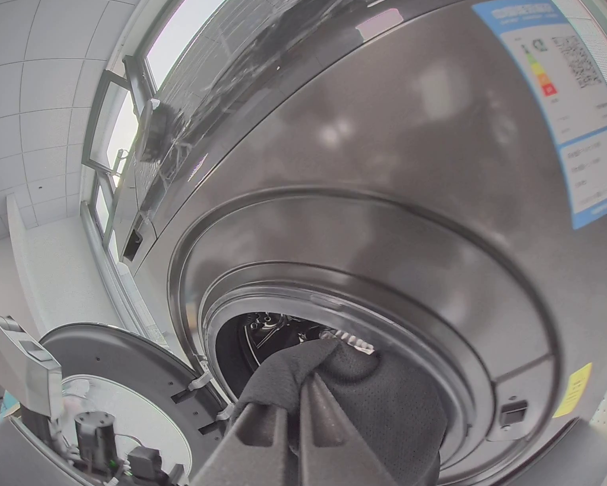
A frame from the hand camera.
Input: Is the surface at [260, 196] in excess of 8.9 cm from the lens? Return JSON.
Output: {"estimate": true}
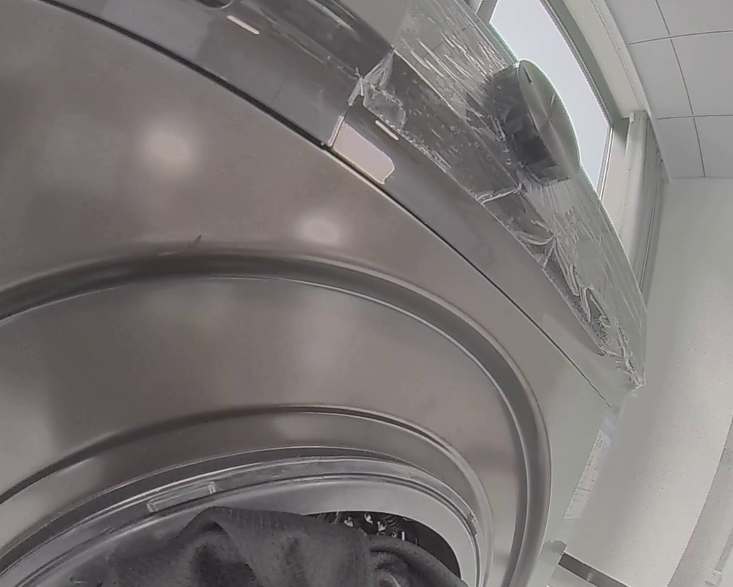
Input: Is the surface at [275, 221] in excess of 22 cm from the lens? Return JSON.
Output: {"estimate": false}
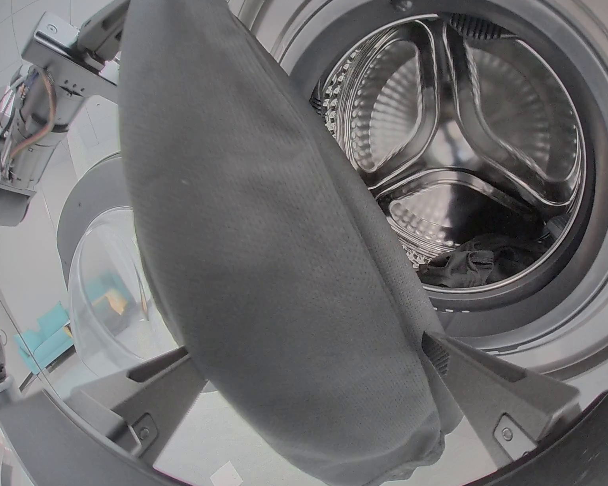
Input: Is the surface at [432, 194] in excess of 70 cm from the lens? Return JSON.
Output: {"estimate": false}
